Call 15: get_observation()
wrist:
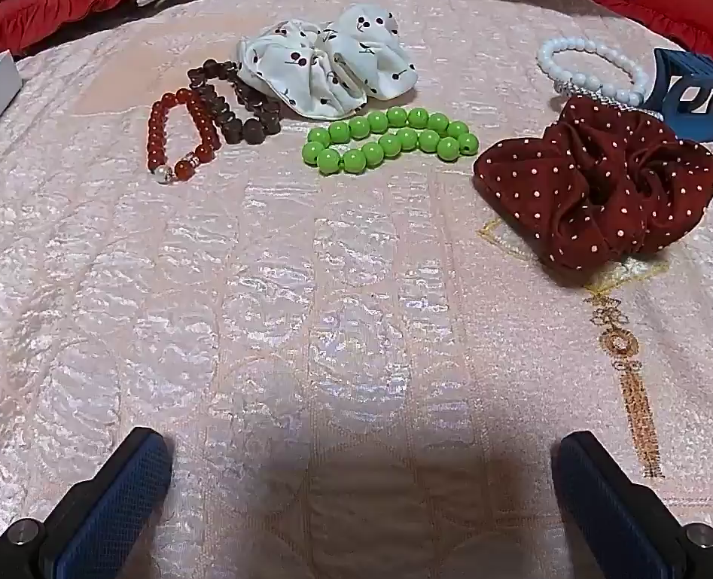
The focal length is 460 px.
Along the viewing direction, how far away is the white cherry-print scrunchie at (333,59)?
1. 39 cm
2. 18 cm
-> 2.
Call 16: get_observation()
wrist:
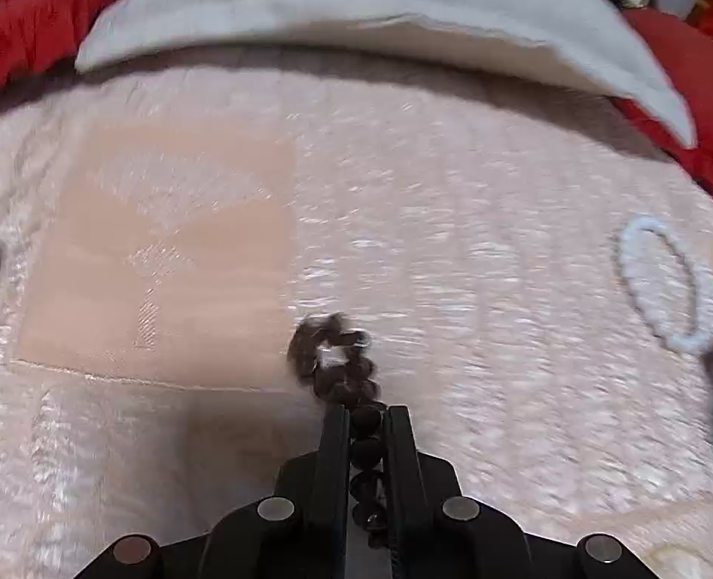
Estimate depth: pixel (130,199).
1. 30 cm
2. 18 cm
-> 2.
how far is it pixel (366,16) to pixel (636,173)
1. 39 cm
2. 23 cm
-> 2.
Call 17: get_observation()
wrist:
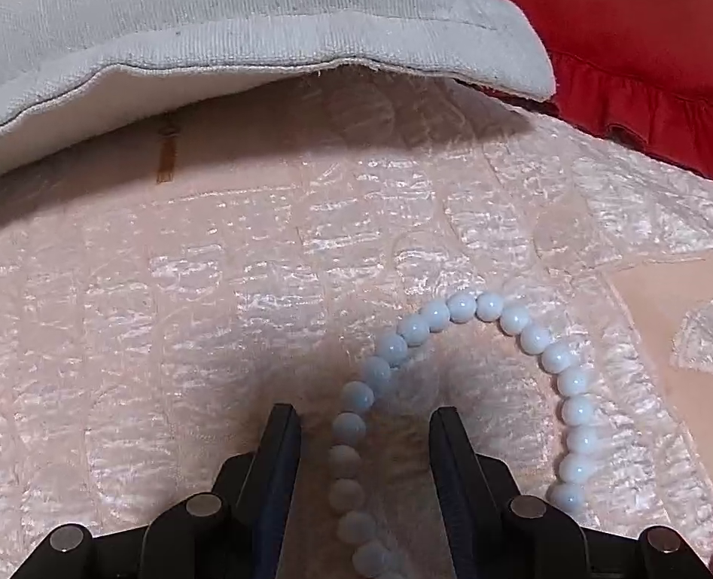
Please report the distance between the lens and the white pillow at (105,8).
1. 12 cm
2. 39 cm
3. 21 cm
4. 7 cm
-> 1.
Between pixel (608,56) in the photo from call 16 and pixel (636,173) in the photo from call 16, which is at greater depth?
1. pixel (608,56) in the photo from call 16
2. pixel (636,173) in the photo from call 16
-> 2.
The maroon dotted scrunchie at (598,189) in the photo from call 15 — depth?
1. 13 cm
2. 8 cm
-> 1.
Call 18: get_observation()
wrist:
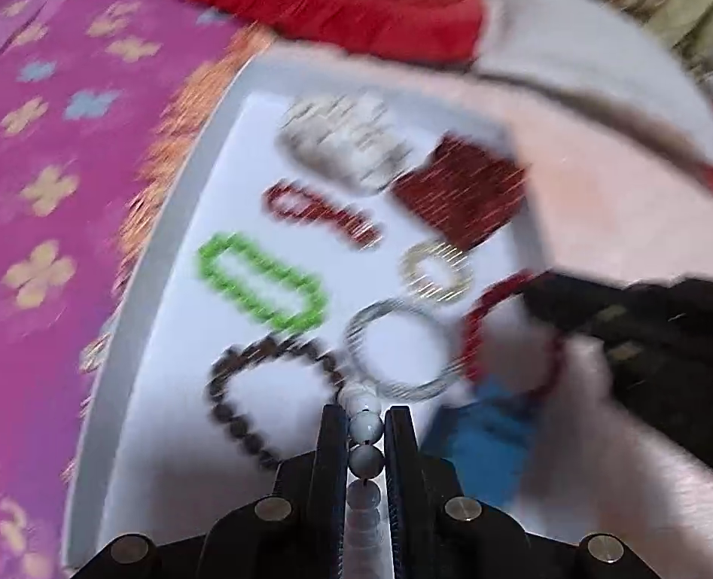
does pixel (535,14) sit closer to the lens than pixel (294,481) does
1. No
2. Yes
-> 1.
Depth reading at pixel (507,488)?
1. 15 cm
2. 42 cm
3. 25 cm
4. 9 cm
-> 1.
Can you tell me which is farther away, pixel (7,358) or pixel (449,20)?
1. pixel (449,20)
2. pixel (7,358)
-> 1.
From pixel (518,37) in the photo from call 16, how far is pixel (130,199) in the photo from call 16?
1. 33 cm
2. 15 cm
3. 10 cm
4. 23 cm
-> 4.
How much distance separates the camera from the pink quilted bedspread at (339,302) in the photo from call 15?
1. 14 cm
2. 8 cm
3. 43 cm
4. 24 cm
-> 1.
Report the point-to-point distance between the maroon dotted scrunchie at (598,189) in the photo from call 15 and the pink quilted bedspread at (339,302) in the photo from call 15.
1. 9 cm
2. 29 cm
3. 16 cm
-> 1.
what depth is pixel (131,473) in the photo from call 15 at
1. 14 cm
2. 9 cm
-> 2.
